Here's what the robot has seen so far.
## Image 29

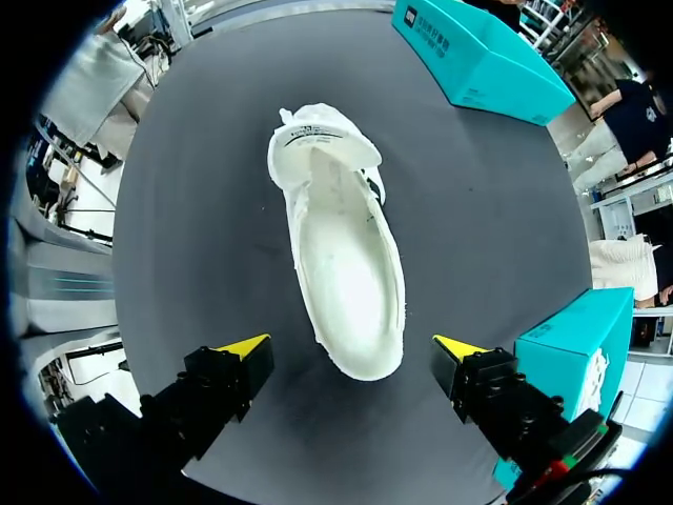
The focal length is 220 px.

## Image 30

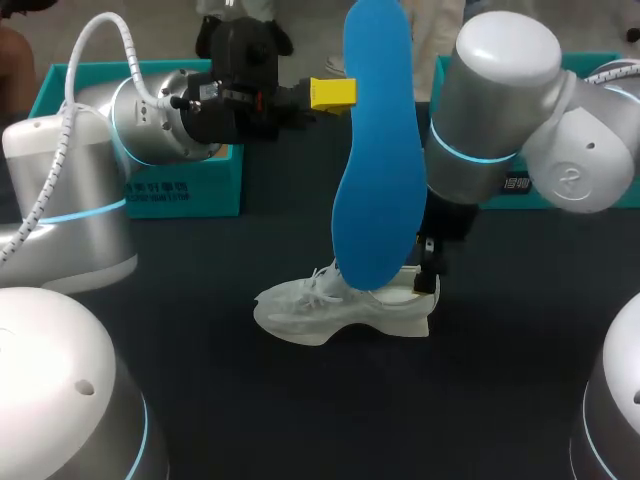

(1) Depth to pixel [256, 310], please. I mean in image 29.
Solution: 23.5 centimetres
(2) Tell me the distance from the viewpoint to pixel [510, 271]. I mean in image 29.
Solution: 26.1 centimetres
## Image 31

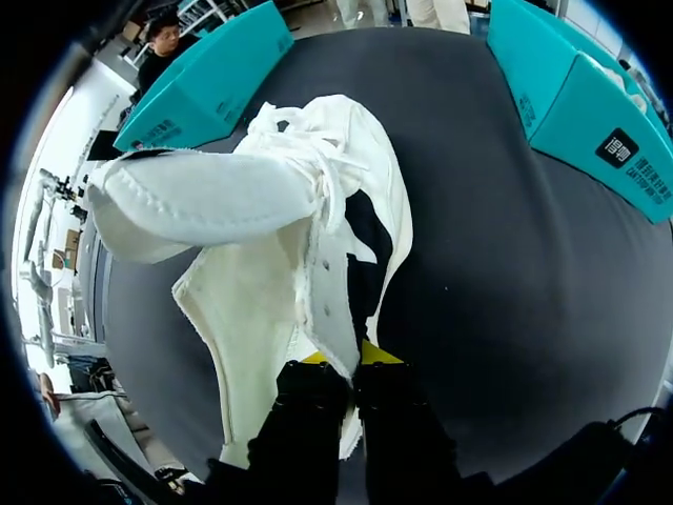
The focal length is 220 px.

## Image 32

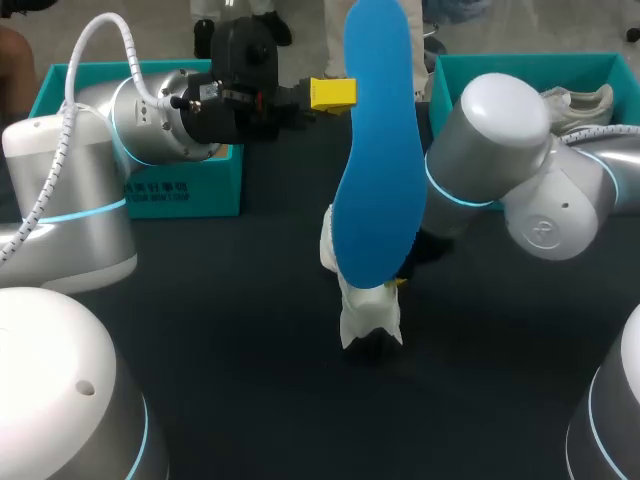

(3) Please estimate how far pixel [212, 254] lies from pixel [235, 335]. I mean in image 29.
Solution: 10.4 centimetres
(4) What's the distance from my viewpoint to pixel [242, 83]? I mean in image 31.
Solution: 23.5 centimetres
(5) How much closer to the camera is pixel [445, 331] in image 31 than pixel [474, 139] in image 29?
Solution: 12.4 centimetres
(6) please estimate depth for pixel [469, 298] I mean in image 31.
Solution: 15.8 centimetres
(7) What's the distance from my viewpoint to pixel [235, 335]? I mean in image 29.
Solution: 23.0 centimetres
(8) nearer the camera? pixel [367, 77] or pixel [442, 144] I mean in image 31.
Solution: Pixel [442, 144]
